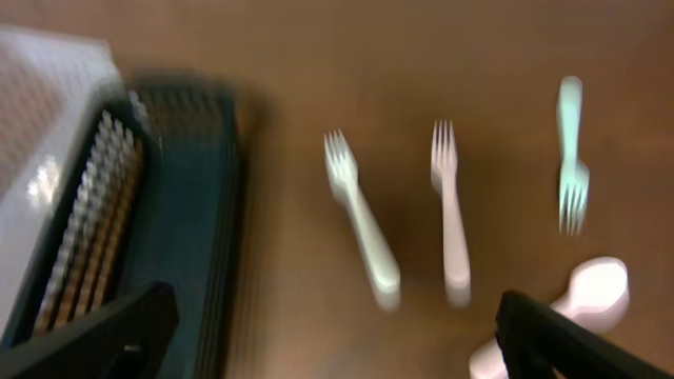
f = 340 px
forward distance from the jaw tips along the gripper's pointing direction to the white fork at pixel column 443, row 154: 268 mm.
end effector lateral offset to the white spoon at pixel column 593, row 304: Right by 219 mm.
gripper approach distance the white spoon at pixel column 593, row 304: 149 mm.
the white fork at pixel column 443, row 154 side relative to gripper (left/right): Right.
